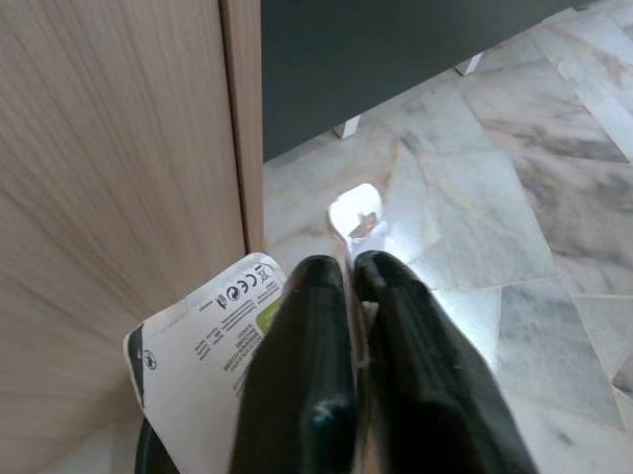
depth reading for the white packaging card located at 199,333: 0.137 m
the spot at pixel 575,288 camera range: 0.844 m
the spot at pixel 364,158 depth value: 0.912 m
